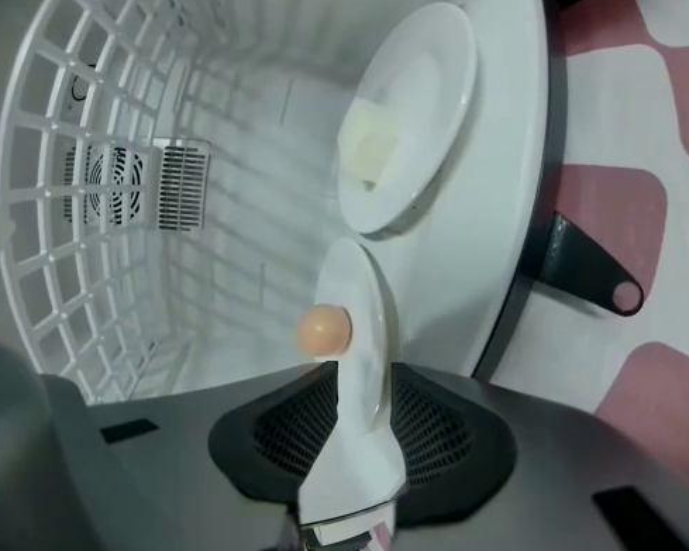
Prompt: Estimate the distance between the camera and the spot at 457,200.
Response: 78 mm.

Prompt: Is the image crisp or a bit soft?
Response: A bit soft

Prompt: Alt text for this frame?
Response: Wrist-camera view of a gripper near white dishes, with a white lattice and a pink-and-white patterned surface around them.

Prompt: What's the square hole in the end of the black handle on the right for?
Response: The hole in that handle is round, not square, and it's probably for hanging.

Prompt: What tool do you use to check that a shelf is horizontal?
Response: A spirit level

